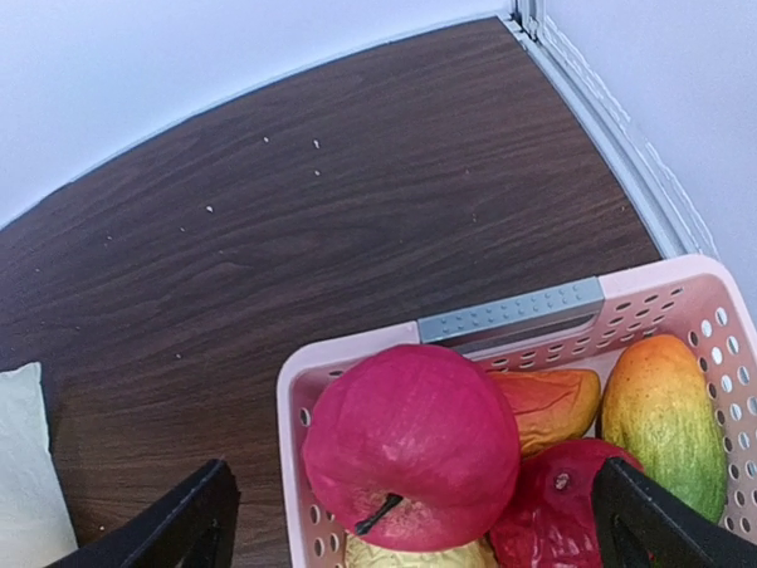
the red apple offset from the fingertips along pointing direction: 0.9 inches
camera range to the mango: 5.8 inches
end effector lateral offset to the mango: 4.0 inches to the right
